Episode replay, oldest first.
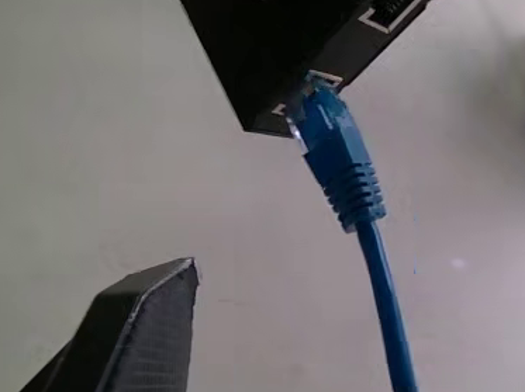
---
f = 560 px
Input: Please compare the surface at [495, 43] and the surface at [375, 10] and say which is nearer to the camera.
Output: The surface at [375, 10] is the nearer one.
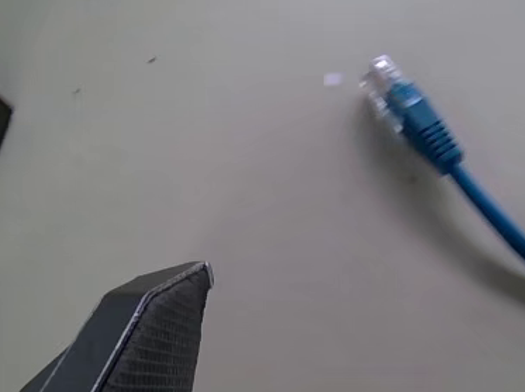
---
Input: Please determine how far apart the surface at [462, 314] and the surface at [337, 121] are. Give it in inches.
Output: Estimated: 2.8 in.
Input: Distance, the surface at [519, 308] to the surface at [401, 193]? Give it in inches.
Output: About 1.8 in apart.
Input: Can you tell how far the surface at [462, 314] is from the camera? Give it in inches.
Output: Looks like 5.5 in.
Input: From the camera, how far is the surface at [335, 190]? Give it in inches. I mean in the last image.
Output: It's 6.4 in away.
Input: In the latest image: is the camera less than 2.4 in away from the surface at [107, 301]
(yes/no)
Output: no
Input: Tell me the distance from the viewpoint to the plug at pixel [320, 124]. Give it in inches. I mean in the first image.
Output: The plug at pixel [320, 124] sits about 4.9 in away.
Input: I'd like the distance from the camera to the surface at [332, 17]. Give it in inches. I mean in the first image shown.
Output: 4.6 in or so.
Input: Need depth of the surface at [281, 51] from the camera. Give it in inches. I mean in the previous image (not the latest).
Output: Around 4.9 in.
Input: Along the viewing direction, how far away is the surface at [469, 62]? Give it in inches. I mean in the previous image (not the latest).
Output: I'd say 15.7 in.
